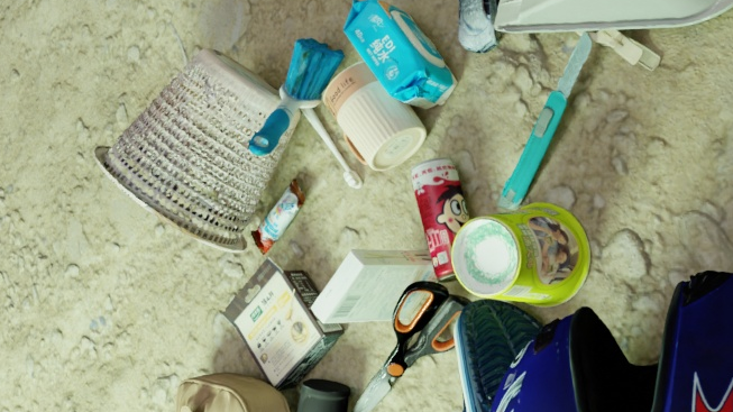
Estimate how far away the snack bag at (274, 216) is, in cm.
132.0
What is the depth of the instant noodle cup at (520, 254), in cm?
105.6
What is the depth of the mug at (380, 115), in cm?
121.9
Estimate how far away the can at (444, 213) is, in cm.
115.2
